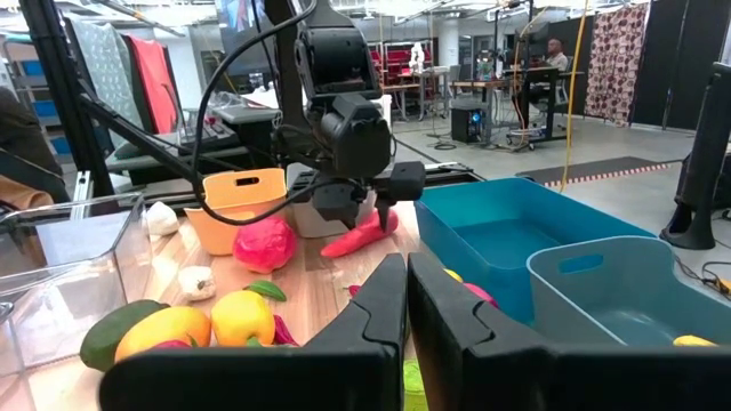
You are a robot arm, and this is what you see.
How far apart are point x=467, y=93 and point x=280, y=293 in real space, point to point, in inches? Approximately 222.9 inches.
Nearer to camera: point x=86, y=154, or point x=151, y=329? Point x=151, y=329.
Does point x=85, y=220 appear closer to the camera than point x=467, y=93 in this picture? Yes.
depth from camera for point x=409, y=29
Give it in inches. Approximately 200.5 inches.
